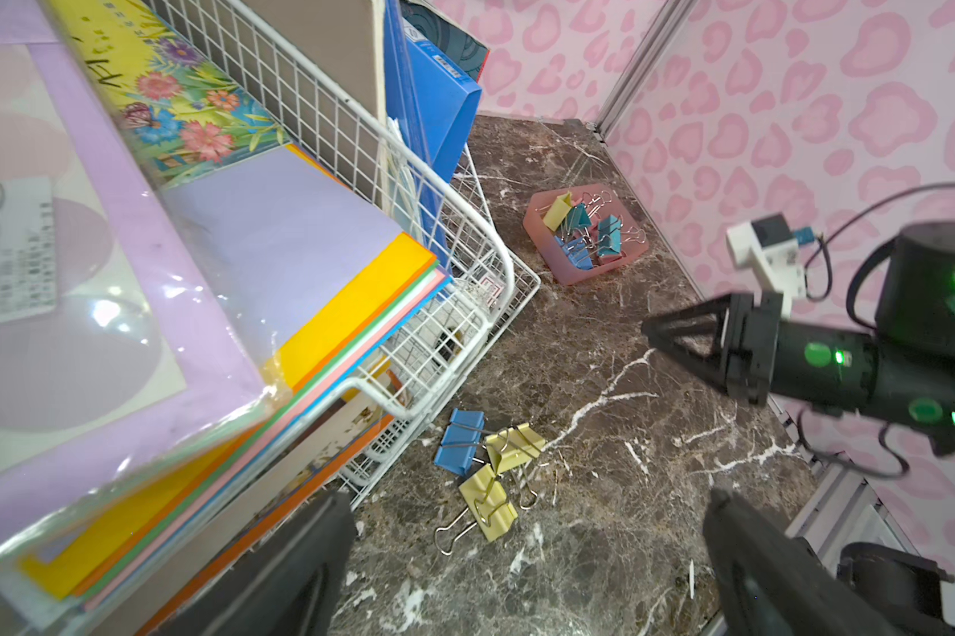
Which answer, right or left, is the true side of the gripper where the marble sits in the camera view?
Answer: right
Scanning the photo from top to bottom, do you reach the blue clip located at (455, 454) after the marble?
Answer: no
